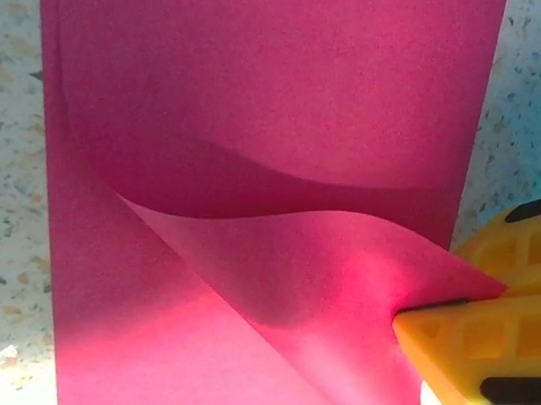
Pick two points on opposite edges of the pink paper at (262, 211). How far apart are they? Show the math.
True size ≈ 9.5 cm
Endpoints: (51, 211), (456, 211)
Size in pixels = 456 - 51 = 405 px
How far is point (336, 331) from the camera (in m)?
0.129
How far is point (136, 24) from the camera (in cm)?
8.8
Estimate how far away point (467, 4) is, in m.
0.119
